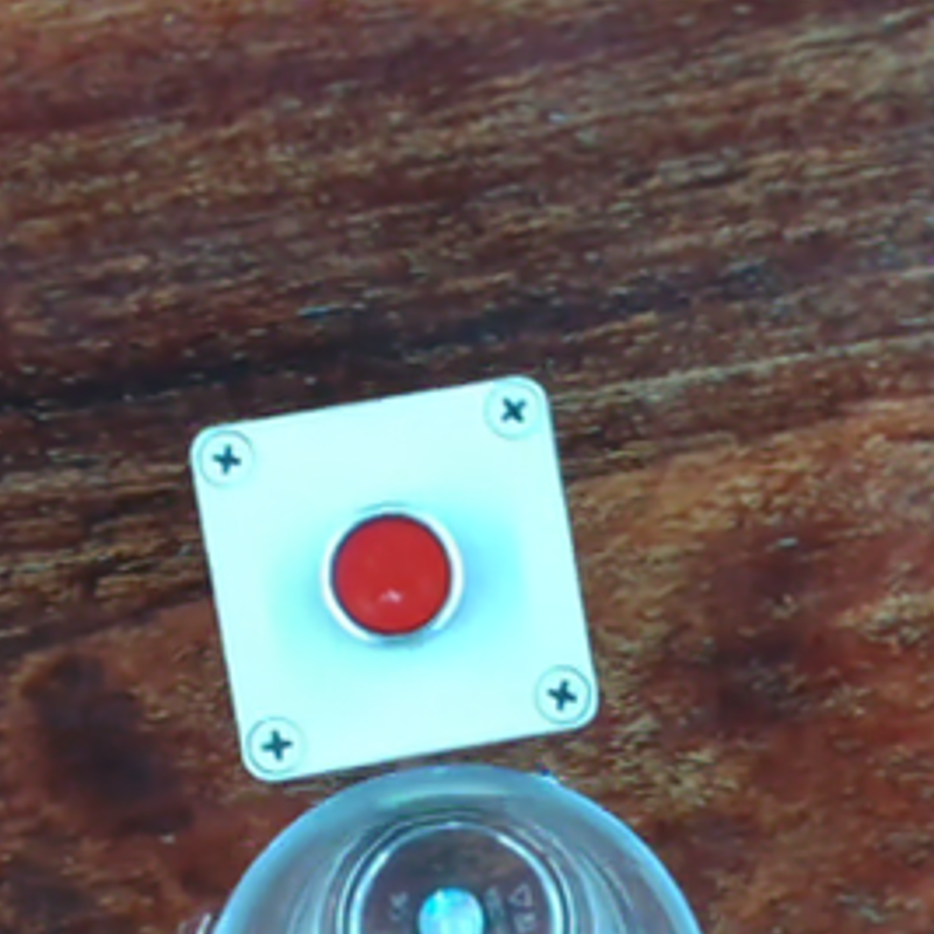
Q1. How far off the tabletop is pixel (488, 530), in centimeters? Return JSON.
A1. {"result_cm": 8.5}

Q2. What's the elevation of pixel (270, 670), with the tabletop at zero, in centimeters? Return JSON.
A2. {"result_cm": 8.5}

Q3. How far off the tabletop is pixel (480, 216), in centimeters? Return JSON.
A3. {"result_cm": 0.0}

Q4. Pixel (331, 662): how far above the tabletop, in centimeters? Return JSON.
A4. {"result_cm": 8.6}

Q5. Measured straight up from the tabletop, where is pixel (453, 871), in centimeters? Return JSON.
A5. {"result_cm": 2.9}

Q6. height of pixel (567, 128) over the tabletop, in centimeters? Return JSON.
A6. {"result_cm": 0.0}

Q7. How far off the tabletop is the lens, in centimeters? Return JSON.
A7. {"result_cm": 41.0}

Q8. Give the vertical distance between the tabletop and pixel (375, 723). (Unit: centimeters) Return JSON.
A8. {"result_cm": 8.5}

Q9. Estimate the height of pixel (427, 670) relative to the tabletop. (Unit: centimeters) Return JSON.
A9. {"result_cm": 8.6}

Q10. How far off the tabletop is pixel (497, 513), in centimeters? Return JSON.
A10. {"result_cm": 8.5}

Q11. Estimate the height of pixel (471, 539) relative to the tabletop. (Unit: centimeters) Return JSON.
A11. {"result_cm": 8.5}

